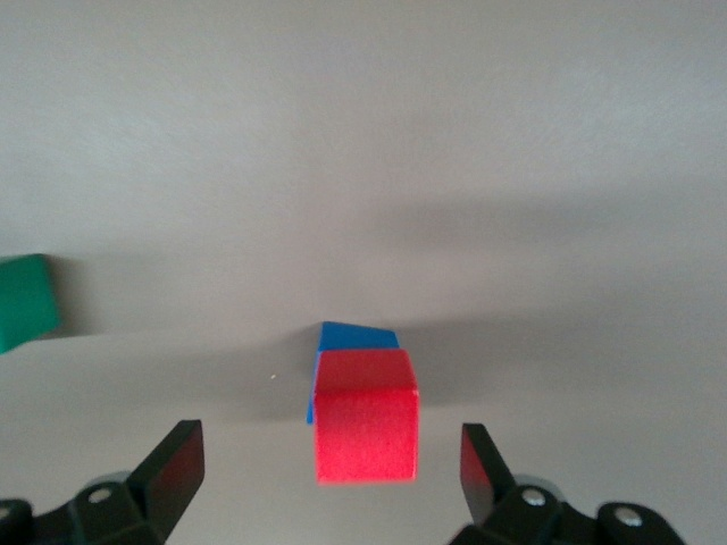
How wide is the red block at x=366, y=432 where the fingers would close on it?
approximately 48 millimeters

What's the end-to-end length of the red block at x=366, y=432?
approximately 67 millimeters

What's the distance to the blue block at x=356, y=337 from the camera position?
approximately 277 millimeters

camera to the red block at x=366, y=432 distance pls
approximately 204 millimeters

